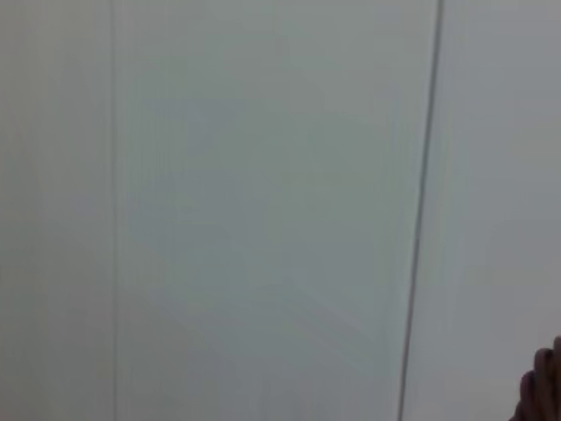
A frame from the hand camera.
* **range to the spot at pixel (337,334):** 636 mm
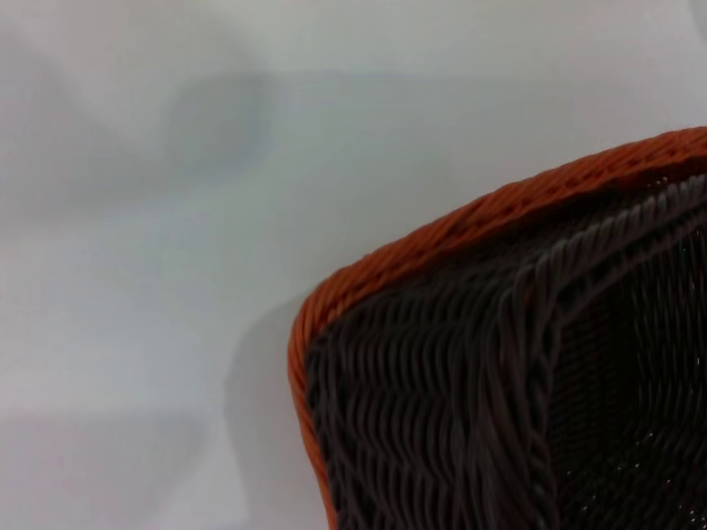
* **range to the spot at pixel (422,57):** 369 mm
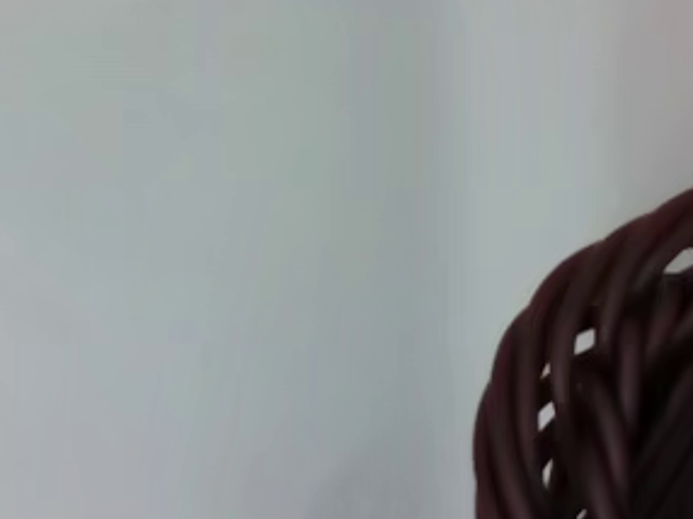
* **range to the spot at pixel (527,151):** 284 mm
